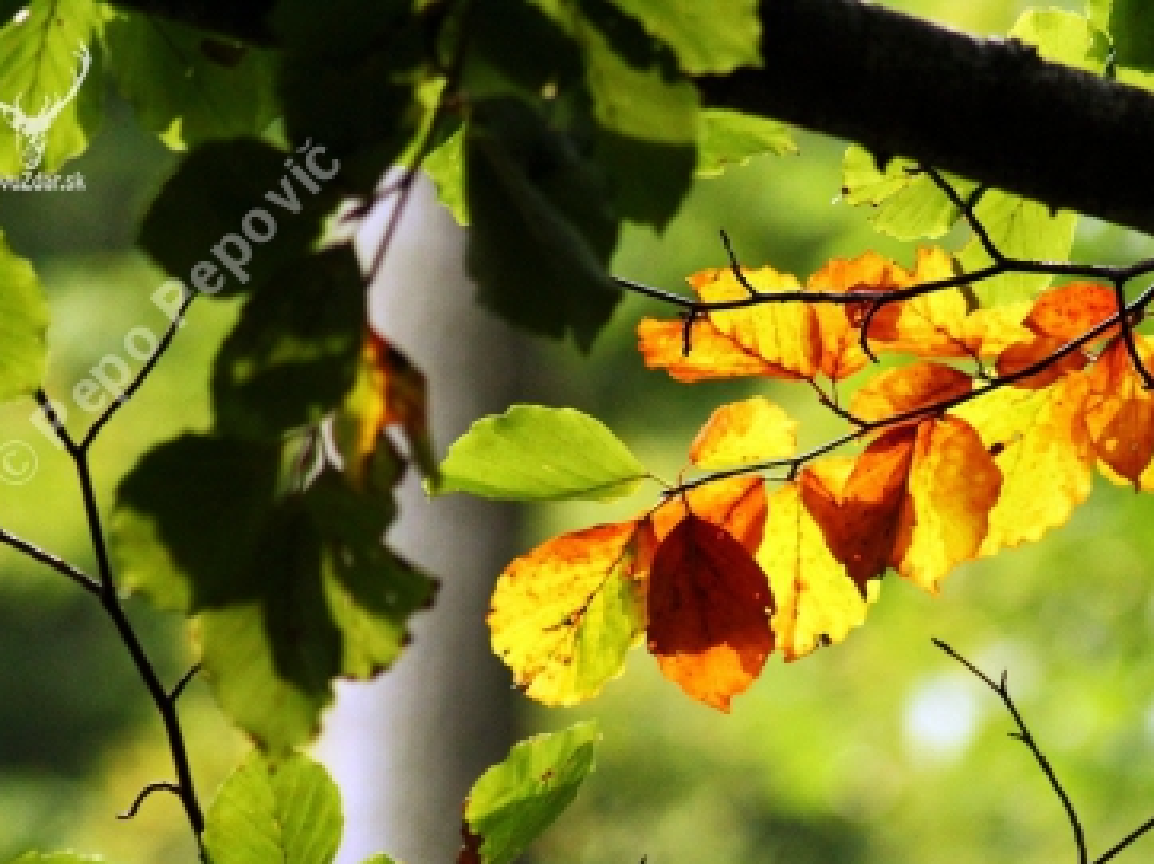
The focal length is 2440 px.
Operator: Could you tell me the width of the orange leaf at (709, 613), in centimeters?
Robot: 4.2
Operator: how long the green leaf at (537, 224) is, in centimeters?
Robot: 6.4
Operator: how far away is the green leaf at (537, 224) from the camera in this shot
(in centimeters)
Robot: 60.5
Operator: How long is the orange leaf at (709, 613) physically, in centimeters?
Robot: 6.6
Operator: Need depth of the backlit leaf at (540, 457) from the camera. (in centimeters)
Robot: 81.3
